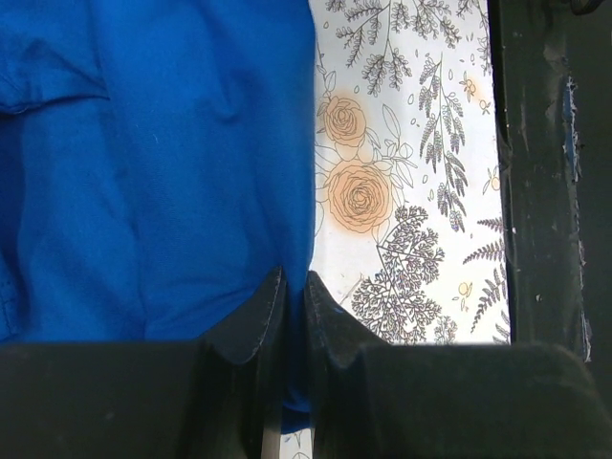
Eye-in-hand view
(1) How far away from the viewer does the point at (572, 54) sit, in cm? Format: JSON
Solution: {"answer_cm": 27.8}
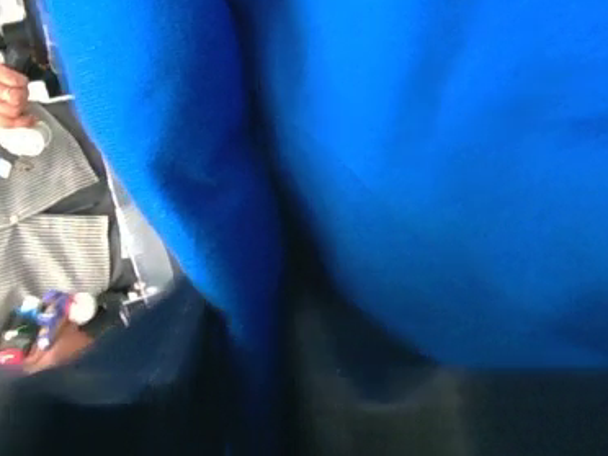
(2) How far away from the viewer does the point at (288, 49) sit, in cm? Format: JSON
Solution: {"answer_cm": 8.8}
